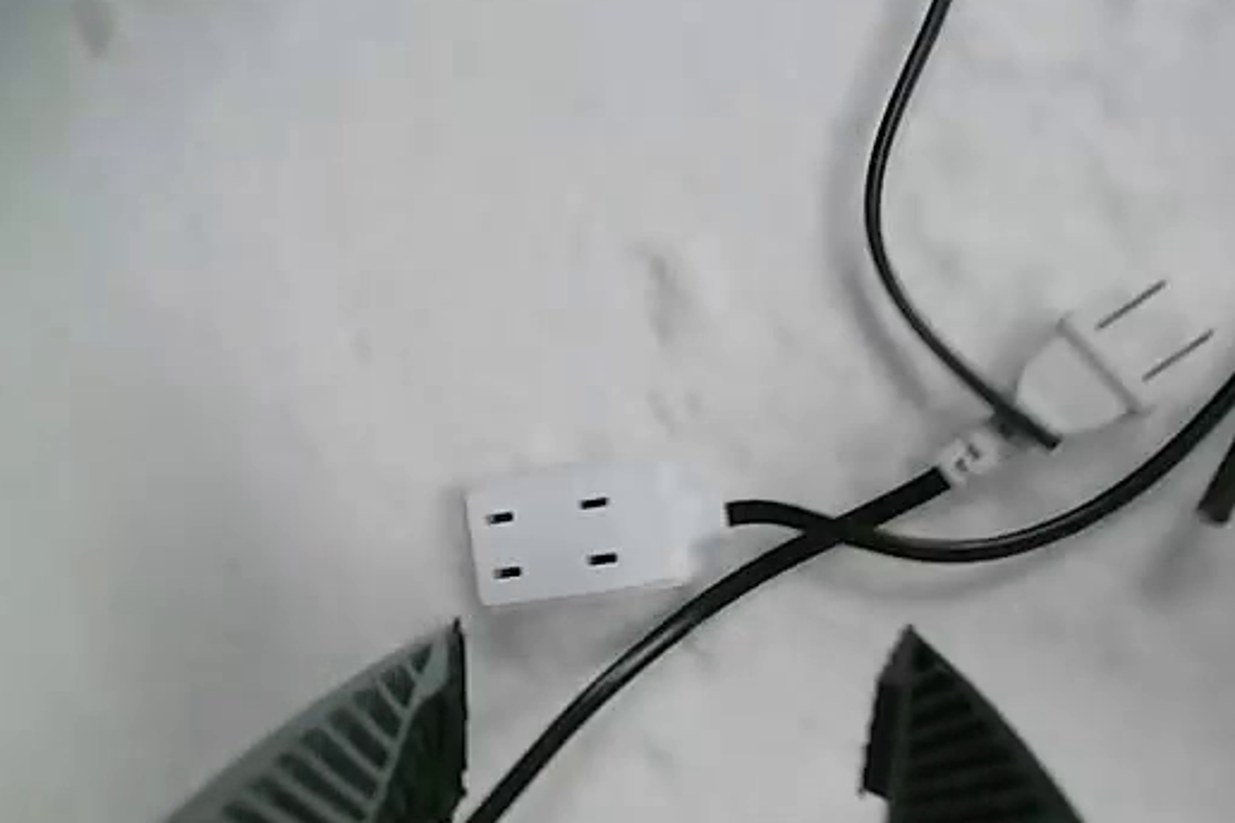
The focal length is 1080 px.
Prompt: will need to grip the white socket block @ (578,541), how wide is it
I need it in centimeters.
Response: Roughly 2.7 centimeters

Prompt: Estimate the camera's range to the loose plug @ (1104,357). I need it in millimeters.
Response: Roughly 210 millimeters

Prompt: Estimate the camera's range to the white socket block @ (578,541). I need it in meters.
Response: Roughly 0.228 meters

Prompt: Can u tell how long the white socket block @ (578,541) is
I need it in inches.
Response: Roughly 2.2 inches

